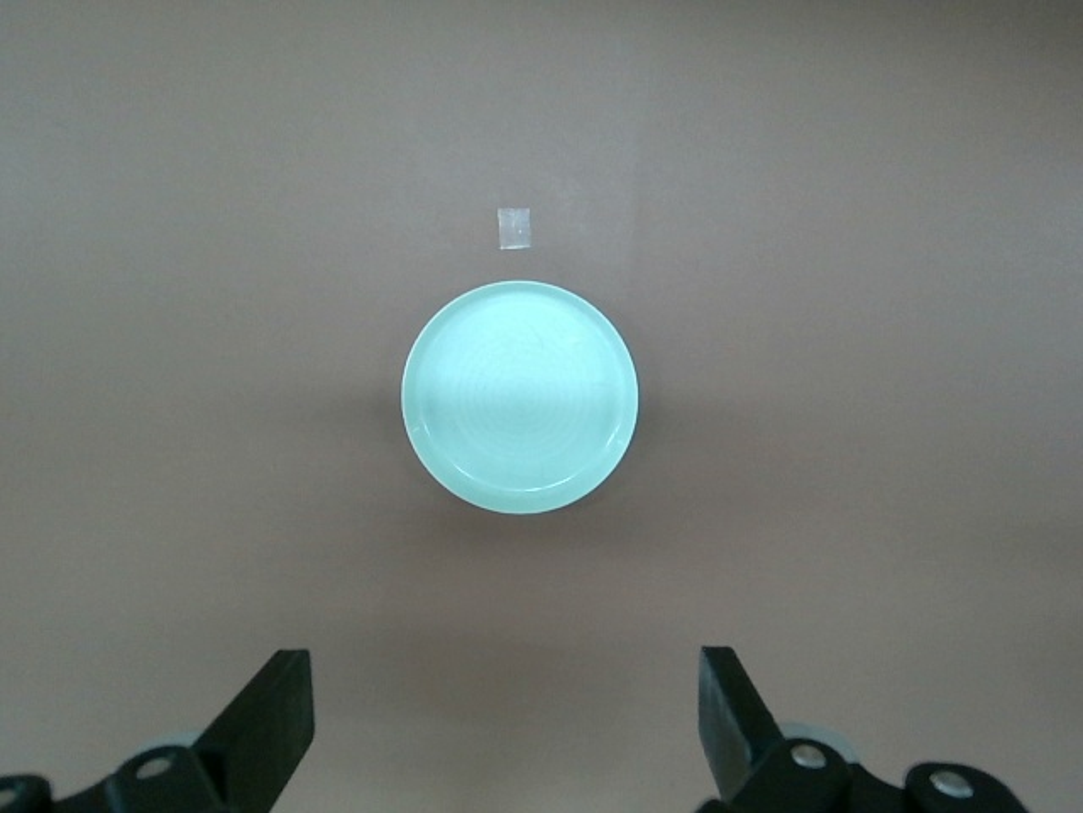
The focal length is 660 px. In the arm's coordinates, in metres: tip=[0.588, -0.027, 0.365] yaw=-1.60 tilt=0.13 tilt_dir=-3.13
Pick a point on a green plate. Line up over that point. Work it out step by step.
Green plate: pixel (520, 398)
Spot straight below the gripper: (531, 391)
Gap right in the picture ≈ -0.008 m
Gap up in the picture ≈ -0.006 m
Picture right, in the arm's axes = (cos(yaw), sin(yaw)) = (cos(-1.60), sin(-1.60)) = (-0.029, -1.000)
Picture up, in the arm's axes = (-sin(yaw), cos(yaw)) = (1.000, -0.029)
Move = gap right × picture right + gap up × picture up = -0.008 × (-0.029, -1.000) + (-0.006) × (1.000, -0.029) = (-0.006, 0.008) m
Target = tip + move = (0.588, -0.027) + (-0.006, 0.008) = (0.582, -0.019) m
Distance to move = √((-0.006)² + 0.008²) = 0.010 m
Lined up before the move (within 0.02 m)? 0.010 < 0.02, so yes
